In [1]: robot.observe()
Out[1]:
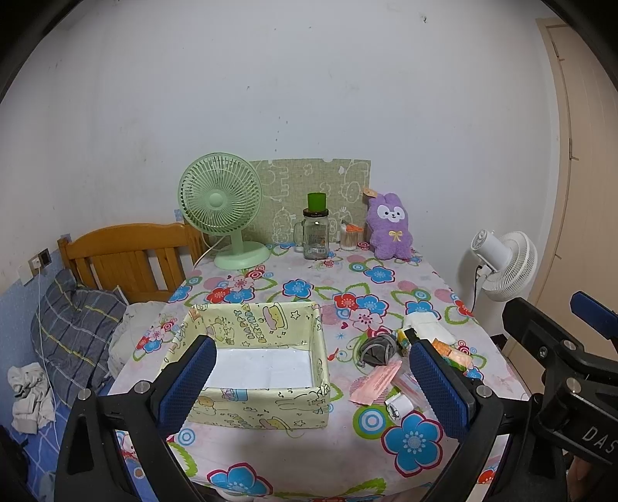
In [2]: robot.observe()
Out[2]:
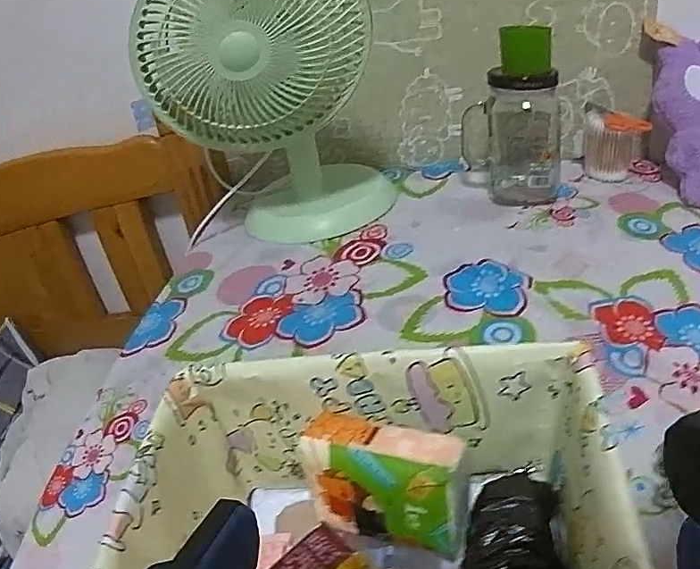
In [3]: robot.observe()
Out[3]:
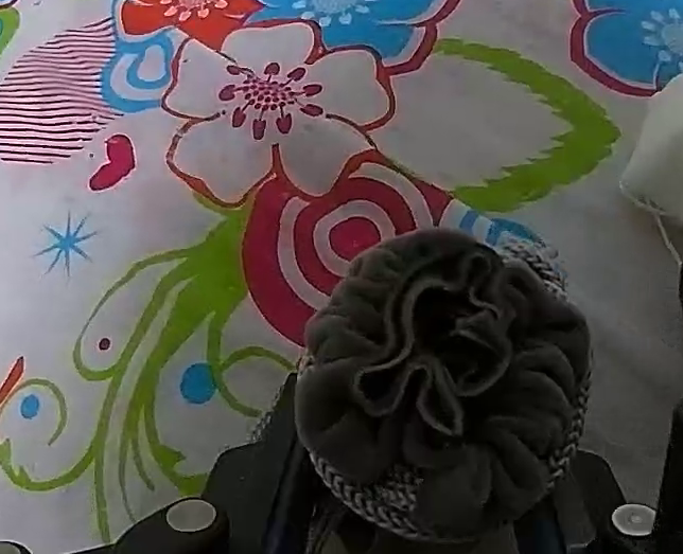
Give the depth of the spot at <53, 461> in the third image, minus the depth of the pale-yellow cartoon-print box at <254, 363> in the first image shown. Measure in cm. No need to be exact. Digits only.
-21
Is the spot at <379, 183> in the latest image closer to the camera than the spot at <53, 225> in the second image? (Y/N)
Y
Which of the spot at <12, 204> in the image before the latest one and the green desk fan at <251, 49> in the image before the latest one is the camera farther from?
spot at <12, 204> in the image before the latest one
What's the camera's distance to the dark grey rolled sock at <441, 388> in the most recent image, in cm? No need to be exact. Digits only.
7
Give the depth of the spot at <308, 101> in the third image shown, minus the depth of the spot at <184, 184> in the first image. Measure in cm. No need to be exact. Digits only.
-32
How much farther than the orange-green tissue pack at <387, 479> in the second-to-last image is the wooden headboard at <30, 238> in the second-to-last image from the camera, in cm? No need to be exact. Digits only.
58
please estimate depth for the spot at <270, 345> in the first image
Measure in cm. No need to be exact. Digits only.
36
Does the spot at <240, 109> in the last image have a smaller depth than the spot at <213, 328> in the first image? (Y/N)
Y
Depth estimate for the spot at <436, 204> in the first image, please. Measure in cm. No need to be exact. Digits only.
75
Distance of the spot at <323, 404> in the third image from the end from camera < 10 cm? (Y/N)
N
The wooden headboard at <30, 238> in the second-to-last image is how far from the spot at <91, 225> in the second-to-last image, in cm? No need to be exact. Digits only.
12
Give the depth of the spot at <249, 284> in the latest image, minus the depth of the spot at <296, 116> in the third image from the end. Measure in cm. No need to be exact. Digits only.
-47
